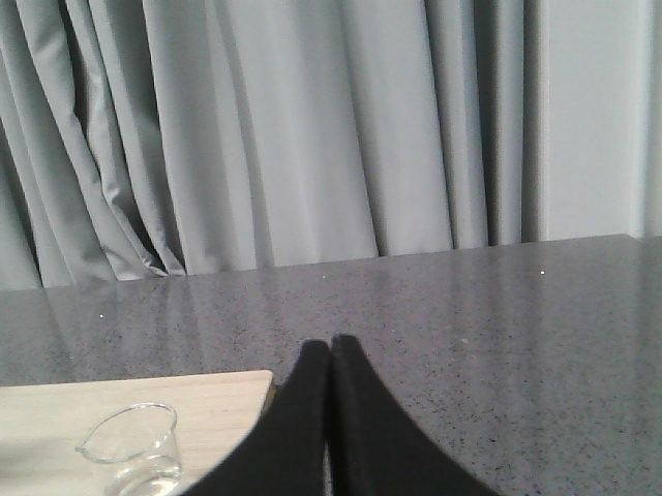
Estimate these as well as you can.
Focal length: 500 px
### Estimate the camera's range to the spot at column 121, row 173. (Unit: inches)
around 28.2 inches

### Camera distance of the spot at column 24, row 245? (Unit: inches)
around 30.6 inches

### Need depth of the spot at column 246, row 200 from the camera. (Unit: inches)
around 29.8 inches

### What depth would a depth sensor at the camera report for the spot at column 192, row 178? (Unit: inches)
around 28.7 inches

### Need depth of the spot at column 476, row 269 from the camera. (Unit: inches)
around 25.7 inches

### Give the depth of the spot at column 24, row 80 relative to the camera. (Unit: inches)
around 27.1 inches

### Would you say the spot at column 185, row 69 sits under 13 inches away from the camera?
nope

